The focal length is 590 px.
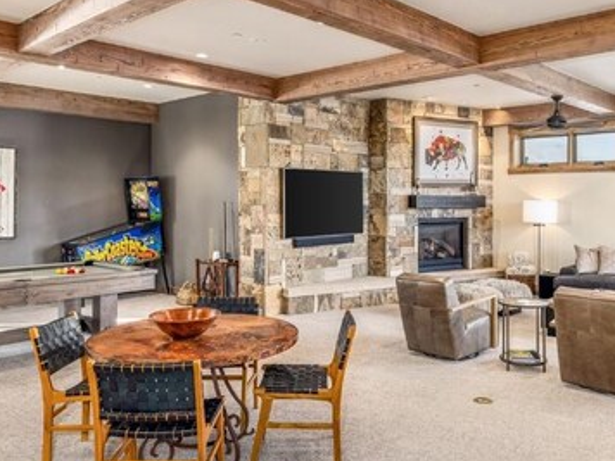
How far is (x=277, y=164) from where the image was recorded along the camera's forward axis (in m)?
7.51

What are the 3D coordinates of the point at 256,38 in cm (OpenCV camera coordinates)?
(-46, -177, 537)

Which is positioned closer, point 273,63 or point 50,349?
point 50,349

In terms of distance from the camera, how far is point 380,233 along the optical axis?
334 inches

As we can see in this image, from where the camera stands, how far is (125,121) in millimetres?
9233

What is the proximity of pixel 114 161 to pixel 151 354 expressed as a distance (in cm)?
681

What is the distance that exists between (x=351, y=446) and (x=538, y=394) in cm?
169

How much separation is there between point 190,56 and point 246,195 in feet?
6.86

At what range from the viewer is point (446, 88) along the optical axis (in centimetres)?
753

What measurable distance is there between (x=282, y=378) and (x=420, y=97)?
584cm

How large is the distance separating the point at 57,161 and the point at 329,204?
158 inches

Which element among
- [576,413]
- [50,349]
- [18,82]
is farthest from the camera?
[18,82]

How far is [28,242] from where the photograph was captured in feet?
27.9

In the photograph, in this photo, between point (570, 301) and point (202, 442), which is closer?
point (202, 442)

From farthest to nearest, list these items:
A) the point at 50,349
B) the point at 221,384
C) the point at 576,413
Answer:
1. the point at 221,384
2. the point at 576,413
3. the point at 50,349

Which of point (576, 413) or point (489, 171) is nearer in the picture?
point (576, 413)

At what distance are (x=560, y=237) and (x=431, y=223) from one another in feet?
6.83

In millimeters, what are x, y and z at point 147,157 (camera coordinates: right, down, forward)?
(-2534, -1180, 9597)

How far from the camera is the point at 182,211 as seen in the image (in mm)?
8841

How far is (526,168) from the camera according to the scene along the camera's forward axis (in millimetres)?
9373

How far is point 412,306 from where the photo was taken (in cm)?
535

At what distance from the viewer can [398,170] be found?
8484mm

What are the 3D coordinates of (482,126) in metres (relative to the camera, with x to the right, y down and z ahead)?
(2.94, -1.73, 9.52)
